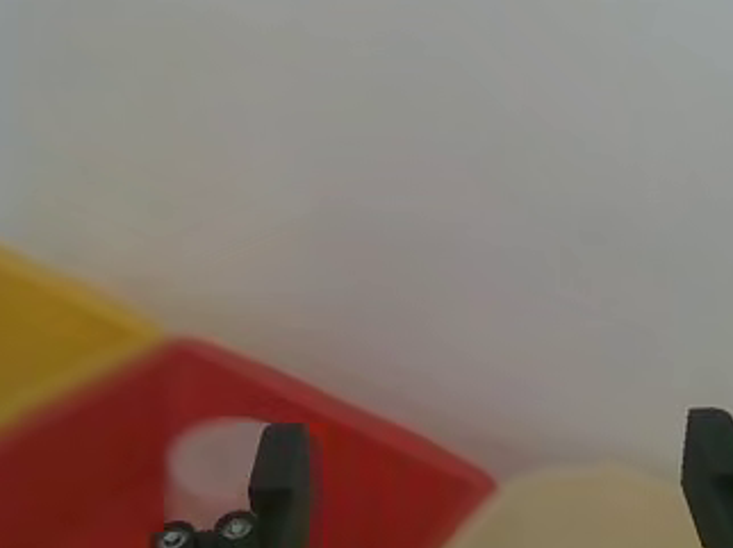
What's the camera depth reading for the spot at (x=237, y=540) in cm? Just the number. Answer: 15
The spot at (x=695, y=285) is how far from the camera in cm? Just the number. Answer: 36
Between the spot at (x=445, y=376) and the spot at (x=44, y=162), how much farther out is the latter in cm? Just the number. Answer: 10
in the picture how much farther away the spot at (x=458, y=258) is than the spot at (x=697, y=105)
Measure in cm. Just the number. Answer: 10
